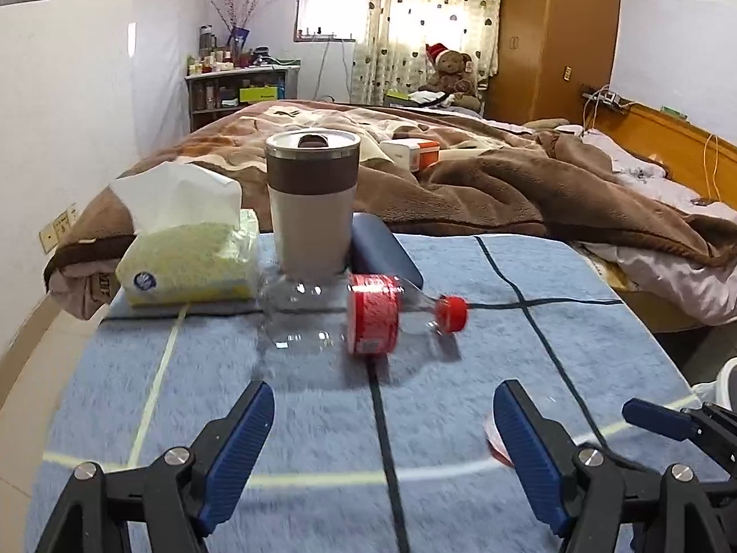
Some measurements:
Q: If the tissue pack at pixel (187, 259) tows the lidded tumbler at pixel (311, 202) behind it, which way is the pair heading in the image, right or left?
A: Left.
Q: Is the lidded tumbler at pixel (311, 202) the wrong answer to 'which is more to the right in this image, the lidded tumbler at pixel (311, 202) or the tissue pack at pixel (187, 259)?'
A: No.
